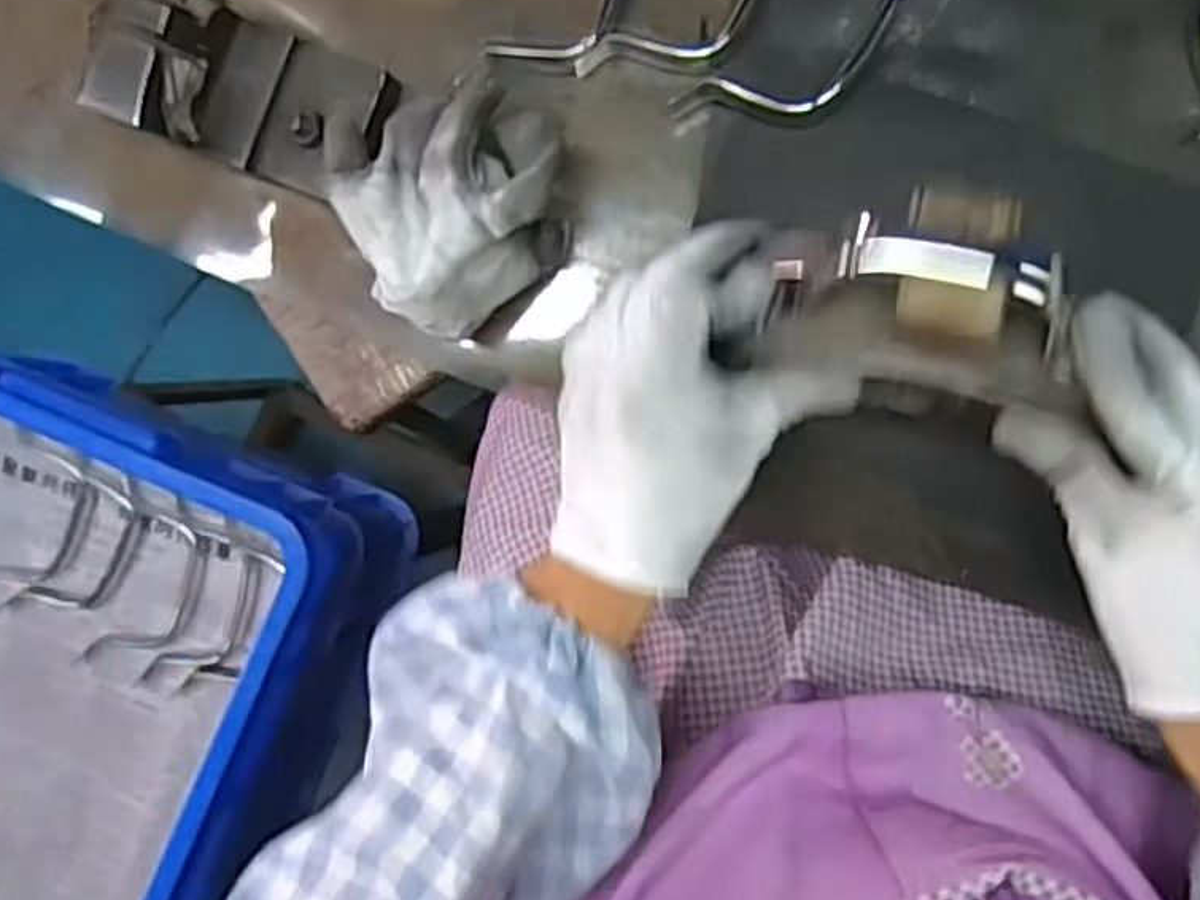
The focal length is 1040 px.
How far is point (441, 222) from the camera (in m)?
0.40
